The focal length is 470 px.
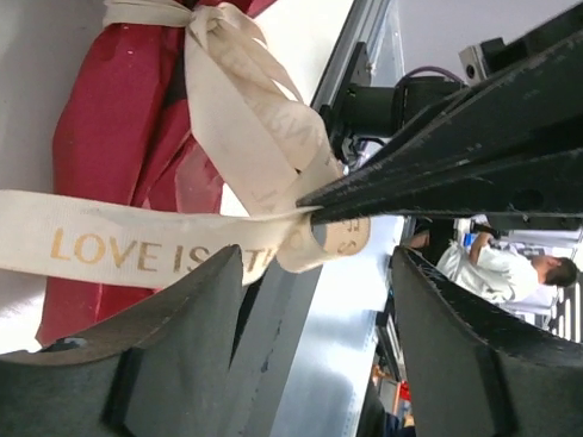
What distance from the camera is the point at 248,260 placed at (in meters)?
0.171

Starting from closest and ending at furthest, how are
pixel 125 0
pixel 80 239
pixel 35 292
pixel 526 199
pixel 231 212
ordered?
pixel 526 199
pixel 80 239
pixel 125 0
pixel 35 292
pixel 231 212

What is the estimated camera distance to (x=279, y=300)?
0.469 metres

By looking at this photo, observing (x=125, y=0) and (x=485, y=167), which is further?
(x=125, y=0)

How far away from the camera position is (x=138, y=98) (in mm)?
200

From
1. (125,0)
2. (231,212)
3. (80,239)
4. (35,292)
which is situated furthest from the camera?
(231,212)

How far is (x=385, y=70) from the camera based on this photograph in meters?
0.759

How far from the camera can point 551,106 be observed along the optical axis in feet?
0.390

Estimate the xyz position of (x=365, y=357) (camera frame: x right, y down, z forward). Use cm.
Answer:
(14.0, 26.3, 87.5)

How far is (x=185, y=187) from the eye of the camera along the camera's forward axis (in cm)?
21.9

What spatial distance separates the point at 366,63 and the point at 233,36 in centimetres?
46.4

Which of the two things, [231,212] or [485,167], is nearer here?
[485,167]

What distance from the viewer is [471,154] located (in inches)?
5.46

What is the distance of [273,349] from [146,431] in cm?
40.4

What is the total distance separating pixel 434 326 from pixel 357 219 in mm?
80

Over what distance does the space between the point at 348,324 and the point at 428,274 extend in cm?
63.8

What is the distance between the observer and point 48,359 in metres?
0.063

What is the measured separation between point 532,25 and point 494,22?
0.061 meters

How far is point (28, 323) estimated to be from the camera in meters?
0.216

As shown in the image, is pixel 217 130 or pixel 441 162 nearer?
pixel 441 162

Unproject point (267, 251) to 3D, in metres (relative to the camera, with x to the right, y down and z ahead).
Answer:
(-0.009, 0.012, 0.175)

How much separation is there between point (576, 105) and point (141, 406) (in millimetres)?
120

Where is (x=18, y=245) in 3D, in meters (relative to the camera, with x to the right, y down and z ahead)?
(-0.090, 0.009, 0.158)
